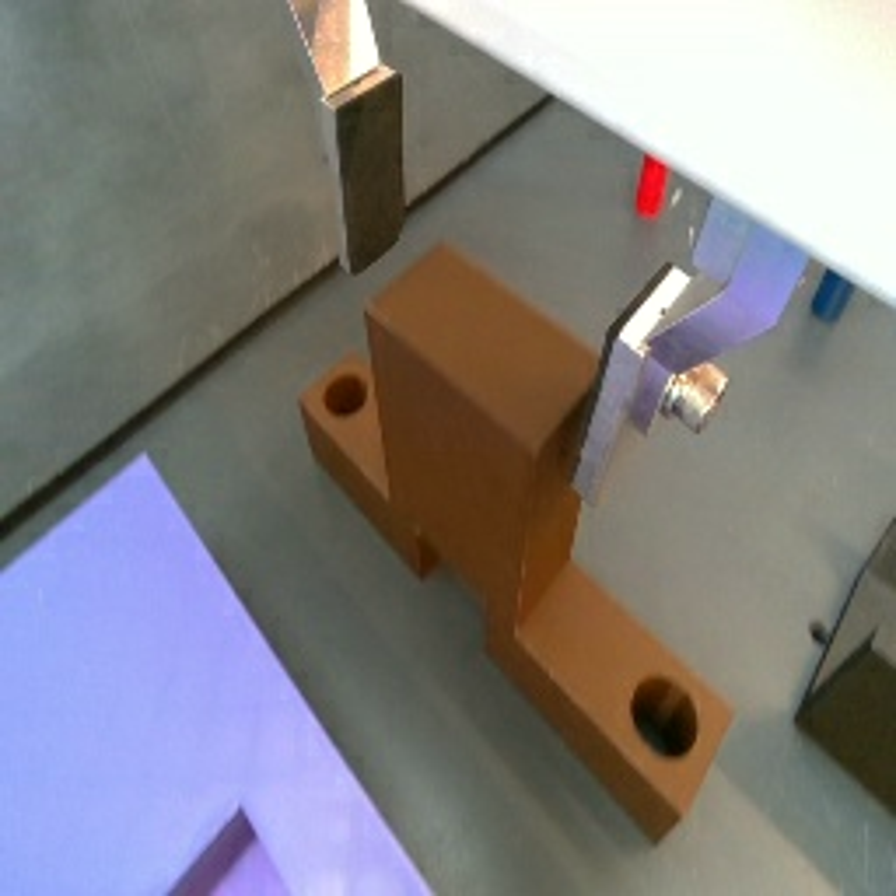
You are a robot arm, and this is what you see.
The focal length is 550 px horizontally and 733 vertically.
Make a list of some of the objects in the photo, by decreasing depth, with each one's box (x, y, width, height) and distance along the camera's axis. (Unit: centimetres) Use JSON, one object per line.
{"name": "red peg", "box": [637, 154, 31, 63], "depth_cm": 31.9}
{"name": "brown plastic block", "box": [301, 357, 137, 221], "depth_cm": 24.7}
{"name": "brown plastic block", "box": [497, 564, 235, 276], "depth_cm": 18.9}
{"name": "purple plastic board", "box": [0, 458, 427, 438], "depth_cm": 14.7}
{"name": "brown plastic block", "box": [368, 248, 227, 389], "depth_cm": 13.2}

